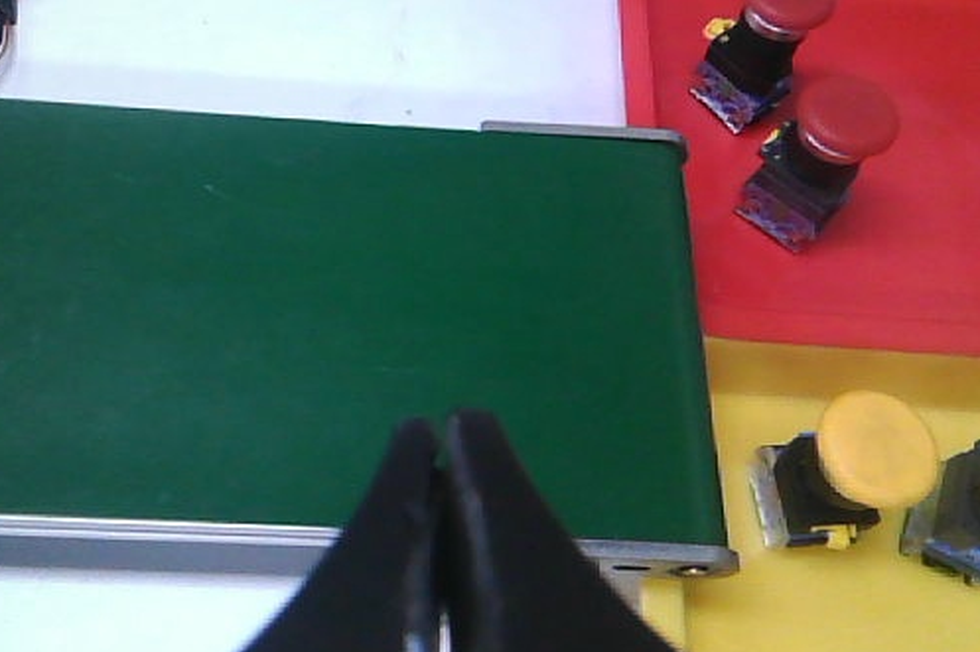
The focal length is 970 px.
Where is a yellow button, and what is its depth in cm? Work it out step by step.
Position in the image: (876, 448)
Edges: (817, 449), (935, 449)
Span in the image = 935 - 817 = 118 px
Real span ~ 3.6 cm
Depth = focal length * real span / span in the image = 970 * 3.6 / 118 = 29.6 cm
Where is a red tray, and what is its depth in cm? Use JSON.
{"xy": [947, 255], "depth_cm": 42.3}
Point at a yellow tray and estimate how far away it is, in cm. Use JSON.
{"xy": [860, 633], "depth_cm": 34.3}
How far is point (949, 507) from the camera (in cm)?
33.4
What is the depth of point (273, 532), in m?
0.286
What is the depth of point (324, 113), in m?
0.446
